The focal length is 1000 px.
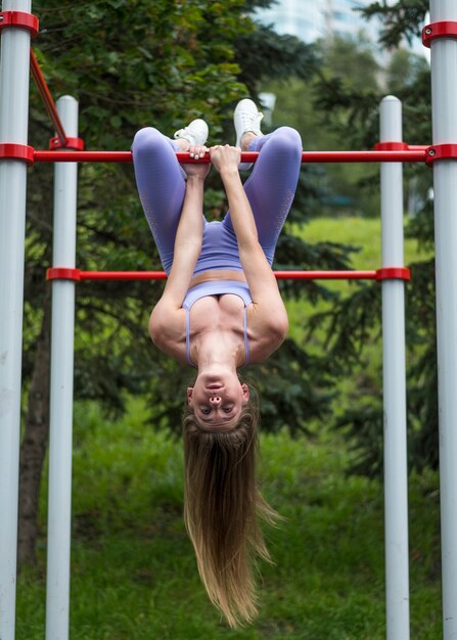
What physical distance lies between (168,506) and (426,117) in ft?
13.1

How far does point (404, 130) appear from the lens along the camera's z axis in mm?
7398

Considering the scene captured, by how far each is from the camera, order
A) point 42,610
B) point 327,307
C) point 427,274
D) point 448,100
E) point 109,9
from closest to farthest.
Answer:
1. point 448,100
2. point 109,9
3. point 42,610
4. point 427,274
5. point 327,307

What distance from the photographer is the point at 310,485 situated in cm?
971

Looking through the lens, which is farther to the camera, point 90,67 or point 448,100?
point 90,67

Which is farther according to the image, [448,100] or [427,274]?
[427,274]

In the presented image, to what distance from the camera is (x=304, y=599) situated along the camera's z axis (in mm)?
6637

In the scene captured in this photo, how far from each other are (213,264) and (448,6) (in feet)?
3.86

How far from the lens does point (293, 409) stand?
296 inches

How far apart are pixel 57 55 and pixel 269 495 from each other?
440 centimetres

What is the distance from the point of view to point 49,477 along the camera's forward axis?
465cm

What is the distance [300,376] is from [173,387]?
1.03m

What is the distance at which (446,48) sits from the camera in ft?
10.6

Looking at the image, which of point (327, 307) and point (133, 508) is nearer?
point (133, 508)

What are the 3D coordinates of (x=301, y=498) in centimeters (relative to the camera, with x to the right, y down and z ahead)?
(67, 166, 927)

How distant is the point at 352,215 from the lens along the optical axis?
27.9 m

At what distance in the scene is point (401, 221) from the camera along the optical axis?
15.3ft

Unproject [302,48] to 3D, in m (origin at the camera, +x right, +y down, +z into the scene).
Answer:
(0.57, -2.12, 7.79)

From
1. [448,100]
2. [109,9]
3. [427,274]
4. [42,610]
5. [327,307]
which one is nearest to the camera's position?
[448,100]

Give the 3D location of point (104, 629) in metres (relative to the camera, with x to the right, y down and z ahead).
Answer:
(-0.74, 1.86, 6.00)

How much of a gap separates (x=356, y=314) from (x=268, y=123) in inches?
63.7

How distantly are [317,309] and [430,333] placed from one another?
6.80m

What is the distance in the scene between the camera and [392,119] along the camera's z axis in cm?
487
